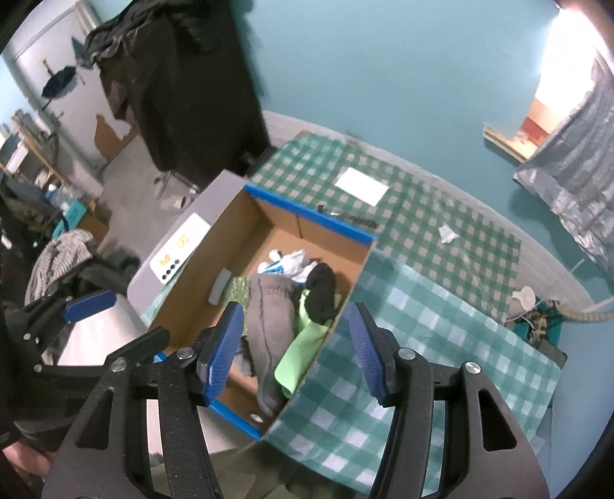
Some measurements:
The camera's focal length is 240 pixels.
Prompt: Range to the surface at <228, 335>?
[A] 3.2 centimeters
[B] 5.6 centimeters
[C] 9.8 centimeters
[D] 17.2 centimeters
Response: [C]

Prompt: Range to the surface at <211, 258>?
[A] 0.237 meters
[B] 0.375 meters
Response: [B]

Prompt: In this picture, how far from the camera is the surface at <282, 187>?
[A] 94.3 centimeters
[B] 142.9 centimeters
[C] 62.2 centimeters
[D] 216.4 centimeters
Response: [A]

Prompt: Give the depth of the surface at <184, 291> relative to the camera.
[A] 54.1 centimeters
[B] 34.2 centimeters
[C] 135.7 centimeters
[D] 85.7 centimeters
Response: [B]

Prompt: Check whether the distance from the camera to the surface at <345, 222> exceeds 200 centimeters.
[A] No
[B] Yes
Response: [A]

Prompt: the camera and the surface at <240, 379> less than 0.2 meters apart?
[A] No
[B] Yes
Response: [A]

